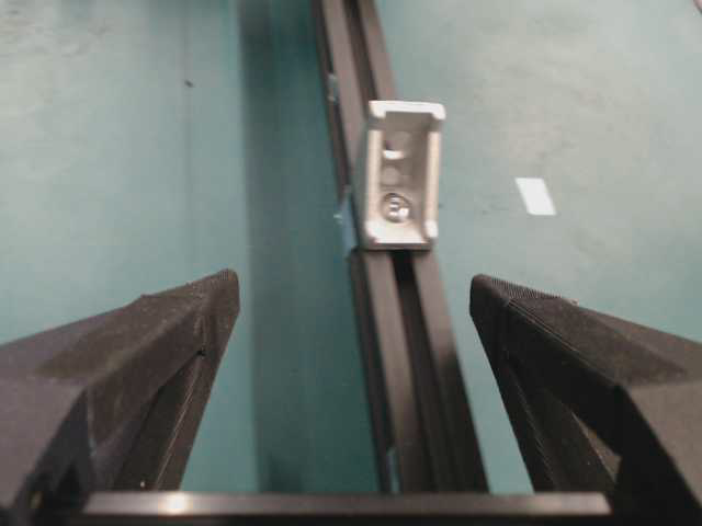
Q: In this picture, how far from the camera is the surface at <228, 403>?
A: 188 mm
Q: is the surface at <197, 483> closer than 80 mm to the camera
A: No
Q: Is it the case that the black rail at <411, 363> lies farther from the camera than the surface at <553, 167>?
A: No
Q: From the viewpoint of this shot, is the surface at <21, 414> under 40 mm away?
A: No
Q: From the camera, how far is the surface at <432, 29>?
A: 310 mm
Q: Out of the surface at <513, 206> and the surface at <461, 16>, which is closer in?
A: The surface at <513, 206>
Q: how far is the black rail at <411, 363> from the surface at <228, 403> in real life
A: 54 mm
